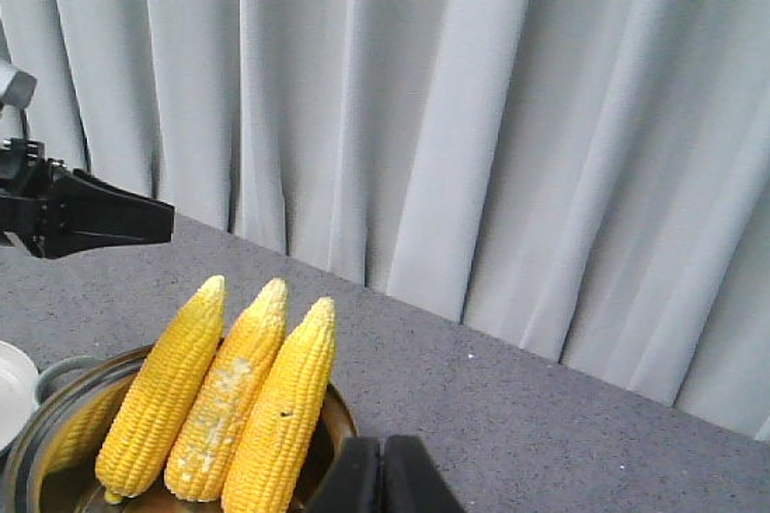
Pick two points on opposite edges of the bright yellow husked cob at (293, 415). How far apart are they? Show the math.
Real size ≈ 4.7 cm
Edges: (255, 402), (315, 423)
Size in the image = sqrt((315 - 255)^2 + (423 - 402)^2) = 64 px
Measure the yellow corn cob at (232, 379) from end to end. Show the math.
Real size ≈ 18.0 cm
Edges: (184, 500), (274, 279)
Size in the image = sqrt((274 - 184)^2 + (500 - 279)^2) = 239 px
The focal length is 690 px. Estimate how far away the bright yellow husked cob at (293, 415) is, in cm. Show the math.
Depth = focal length * real size / size in the image = 690 * 4.7 / 64 = 50.7 cm
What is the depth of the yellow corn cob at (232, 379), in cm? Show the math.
Depth = focal length * real size / size in the image = 690 * 18.0 / 239 = 52.0 cm
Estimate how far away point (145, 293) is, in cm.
81.4
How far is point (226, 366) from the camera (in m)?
0.523
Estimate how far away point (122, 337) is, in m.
0.754
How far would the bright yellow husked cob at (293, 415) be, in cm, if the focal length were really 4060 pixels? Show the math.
Depth = focal length * real size / size in the image = 4060 * 4.7 / 64 = 298.2 cm
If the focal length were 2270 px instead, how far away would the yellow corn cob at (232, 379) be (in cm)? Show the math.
Depth = focal length * real size / size in the image = 2270 * 18.0 / 239 = 171.0 cm
